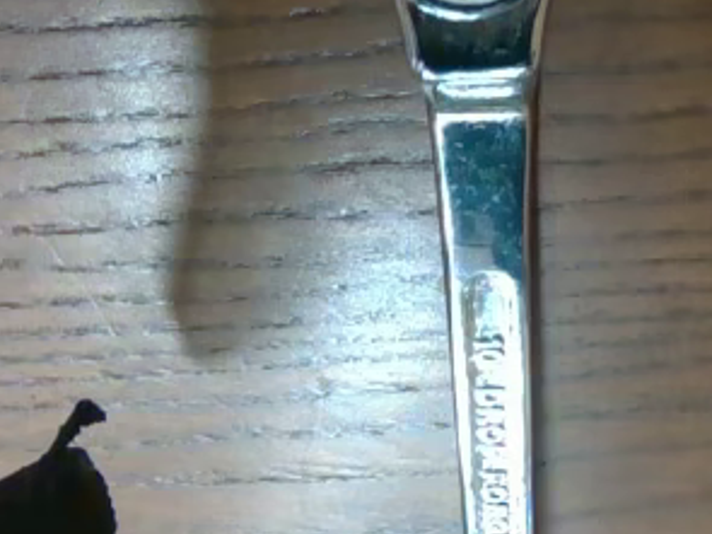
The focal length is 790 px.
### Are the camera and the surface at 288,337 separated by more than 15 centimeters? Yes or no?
no

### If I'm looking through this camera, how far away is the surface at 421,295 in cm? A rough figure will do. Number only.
10

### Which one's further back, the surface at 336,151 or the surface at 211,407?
surface at 211,407

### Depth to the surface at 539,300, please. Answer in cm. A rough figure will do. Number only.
10

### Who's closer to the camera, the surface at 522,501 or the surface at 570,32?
surface at 570,32

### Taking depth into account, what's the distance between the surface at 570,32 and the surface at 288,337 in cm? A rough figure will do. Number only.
6

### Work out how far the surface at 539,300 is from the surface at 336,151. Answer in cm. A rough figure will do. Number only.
3

